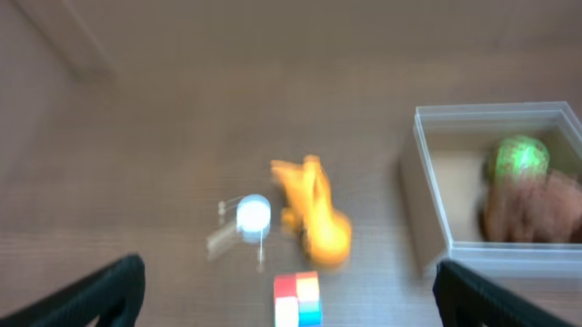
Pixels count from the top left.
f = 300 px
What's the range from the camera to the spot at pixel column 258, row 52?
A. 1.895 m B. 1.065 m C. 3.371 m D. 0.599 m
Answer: D
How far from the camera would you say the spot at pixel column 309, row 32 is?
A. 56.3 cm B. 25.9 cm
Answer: A
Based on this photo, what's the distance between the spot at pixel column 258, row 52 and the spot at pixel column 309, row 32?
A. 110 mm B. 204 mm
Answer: A
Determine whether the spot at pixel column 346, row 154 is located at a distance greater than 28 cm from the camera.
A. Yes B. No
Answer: A
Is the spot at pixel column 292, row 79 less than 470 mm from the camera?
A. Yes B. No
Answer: B
